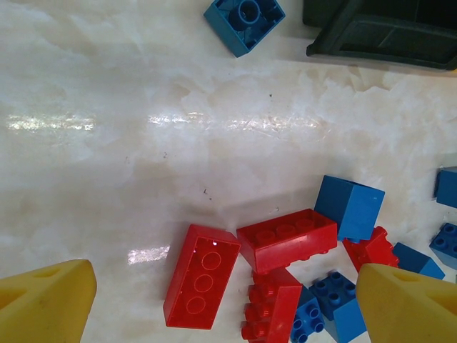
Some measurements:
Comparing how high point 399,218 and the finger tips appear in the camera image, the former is higher.
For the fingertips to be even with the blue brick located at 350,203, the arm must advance 97 millimetres.
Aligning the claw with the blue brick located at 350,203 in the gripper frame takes 86 millimetres right and 32 millimetres down.
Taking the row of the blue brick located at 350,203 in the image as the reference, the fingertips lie below it.
